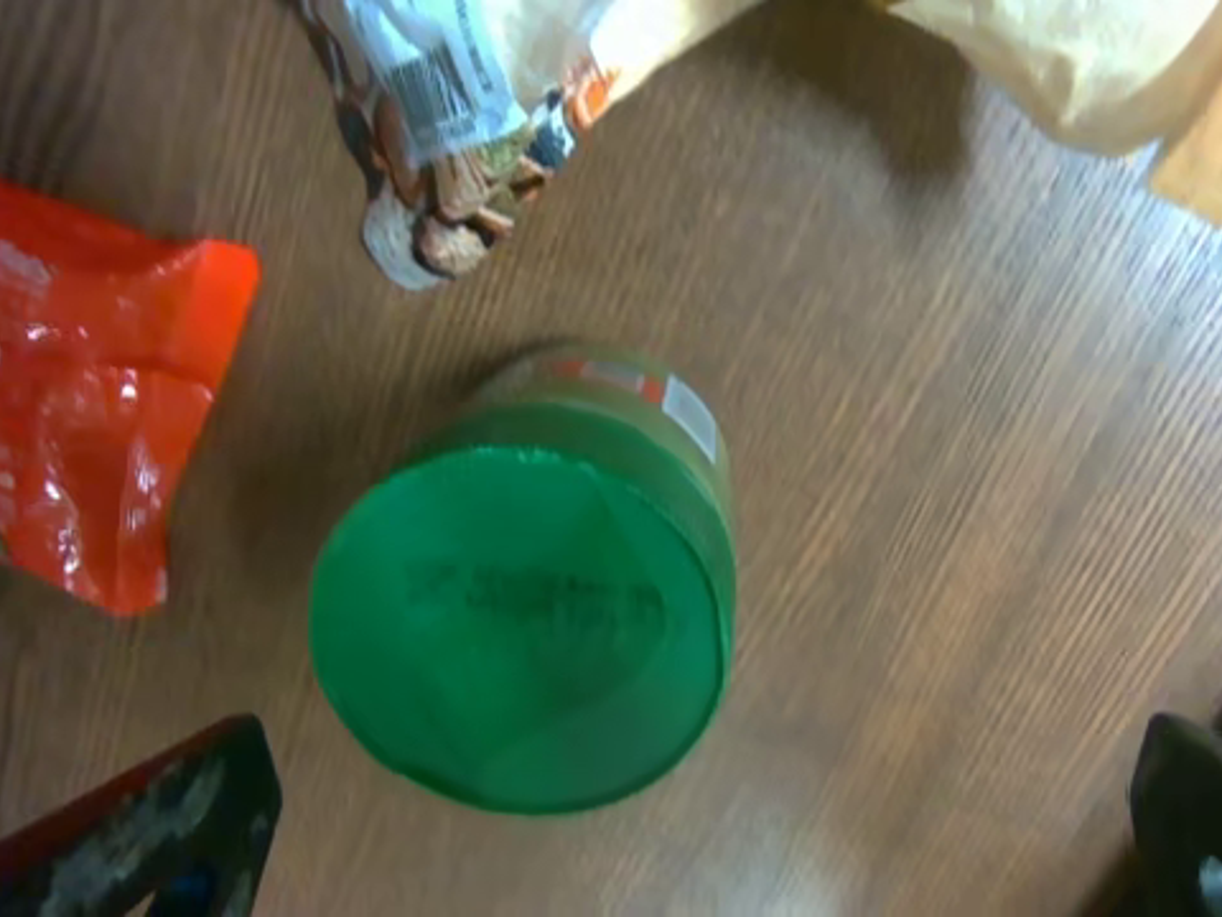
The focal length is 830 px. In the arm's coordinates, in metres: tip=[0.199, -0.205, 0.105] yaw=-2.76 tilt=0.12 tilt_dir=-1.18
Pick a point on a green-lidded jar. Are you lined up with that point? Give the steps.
Green-lidded jar: pixel (525, 576)
Where the gripper would land: (713, 618)
Offset right in the picture ≈ -0.028 m
Offset up in the picture ≈ 0.007 m
Picture right, in the arm's axes = (cos(yaw), sin(yaw)) = (cos(-2.76), sin(-2.76)) = (-0.928, -0.372)
Picture up, in the arm's axes = (-sin(yaw), cos(yaw)) = (0.372, -0.928)
Move = offset right × picture right + offset up × picture up = -0.028 × (-0.928, -0.372) + 0.007 × (0.372, -0.928) = (0.029, 0.004) m
Target = tip + move = (0.199, -0.205) + (0.029, 0.004) = (0.228, -0.201) m
Length of the move = √(0.029² + 0.004²) = 0.029 m
Lined up (within 0.02 m)? 0.029 ≥ 0.02, so no
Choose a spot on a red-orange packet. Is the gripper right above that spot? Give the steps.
Red-orange packet: pixel (72, 317)
Where the gripper would land: (713, 618)
Offset right in the picture ≈ -0.135 m
Offset up in the picture ≈ 0.038 m
Picture right, in the arm's axes = (cos(yaw), sin(yaw)) = (cos(-2.76), sin(-2.76)) = (-0.928, -0.372)
Picture up, in the arm's axes = (-sin(yaw), cos(yaw)) = (0.372, -0.928)
Move = offset right × picture right + offset up × picture up = -0.135 × (-0.928, -0.372) + 0.038 × (0.372, -0.928) = (0.139, 0.015) m
Target = tip + move = (0.199, -0.205) + (0.139, 0.015) = (0.338, -0.190) m
Length of the move = √(0.139² + 0.015²) = 0.140 m
Lined up (within 0.02 m)? 0.140 ≥ 0.02, so no
